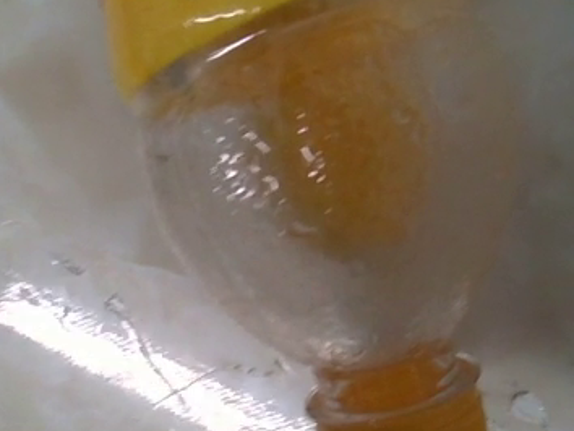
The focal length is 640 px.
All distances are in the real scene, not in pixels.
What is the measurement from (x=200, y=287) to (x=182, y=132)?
6.5 centimetres

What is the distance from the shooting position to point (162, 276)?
0.513 ft

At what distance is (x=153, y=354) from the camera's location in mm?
159

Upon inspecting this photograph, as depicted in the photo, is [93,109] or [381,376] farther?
[93,109]

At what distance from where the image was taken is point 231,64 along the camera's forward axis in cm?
9.1

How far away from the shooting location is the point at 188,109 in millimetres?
96

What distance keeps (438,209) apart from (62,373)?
116 mm

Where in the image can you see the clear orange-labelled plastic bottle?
(302, 161)

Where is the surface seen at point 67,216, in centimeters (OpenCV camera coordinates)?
(-5.6, 0.0, 16.0)

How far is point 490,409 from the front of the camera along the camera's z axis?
0.474 ft

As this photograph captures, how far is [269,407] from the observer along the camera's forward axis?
0.154 meters

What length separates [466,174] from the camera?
94 millimetres

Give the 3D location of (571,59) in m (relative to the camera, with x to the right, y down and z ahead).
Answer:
(0.058, -0.032, 0.137)

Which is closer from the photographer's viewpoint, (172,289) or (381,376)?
(381,376)

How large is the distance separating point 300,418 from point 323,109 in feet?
0.294

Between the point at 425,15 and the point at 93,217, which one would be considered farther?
the point at 93,217

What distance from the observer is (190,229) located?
100 mm

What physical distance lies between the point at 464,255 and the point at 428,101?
2.4 centimetres
